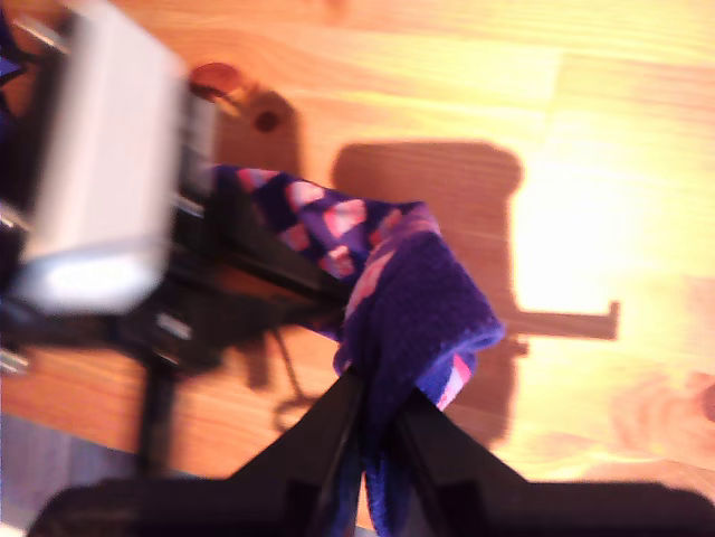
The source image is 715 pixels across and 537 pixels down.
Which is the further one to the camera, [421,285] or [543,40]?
[543,40]

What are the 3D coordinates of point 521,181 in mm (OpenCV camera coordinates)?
(80, -44, 260)

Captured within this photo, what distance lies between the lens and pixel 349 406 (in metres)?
0.103

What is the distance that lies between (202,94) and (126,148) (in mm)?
203

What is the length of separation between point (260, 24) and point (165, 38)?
0.199 feet

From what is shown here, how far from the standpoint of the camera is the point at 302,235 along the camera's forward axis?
0.842 ft

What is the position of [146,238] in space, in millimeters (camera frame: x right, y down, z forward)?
(-49, -7, 115)

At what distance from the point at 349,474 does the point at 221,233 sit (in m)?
0.126

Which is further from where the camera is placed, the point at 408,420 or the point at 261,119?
the point at 261,119

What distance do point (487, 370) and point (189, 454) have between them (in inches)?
7.64

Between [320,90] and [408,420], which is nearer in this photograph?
[408,420]

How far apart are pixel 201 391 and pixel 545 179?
235 millimetres

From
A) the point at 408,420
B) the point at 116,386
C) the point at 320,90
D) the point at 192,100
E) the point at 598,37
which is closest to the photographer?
the point at 408,420

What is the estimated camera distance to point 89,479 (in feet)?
1.131

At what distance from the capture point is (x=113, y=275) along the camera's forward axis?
0.114 m

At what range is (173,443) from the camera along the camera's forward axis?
18.5 centimetres

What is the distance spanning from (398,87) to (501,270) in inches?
4.36

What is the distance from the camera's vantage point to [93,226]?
10.5 cm

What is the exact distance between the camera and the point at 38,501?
355 mm

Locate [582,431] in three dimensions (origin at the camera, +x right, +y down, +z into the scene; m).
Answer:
(0.113, 0.084, 0.264)

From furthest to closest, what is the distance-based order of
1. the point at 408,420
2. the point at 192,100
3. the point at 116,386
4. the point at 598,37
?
the point at 116,386 > the point at 598,37 > the point at 192,100 > the point at 408,420

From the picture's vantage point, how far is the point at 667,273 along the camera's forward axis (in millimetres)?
248

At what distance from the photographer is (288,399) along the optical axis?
30.3 centimetres
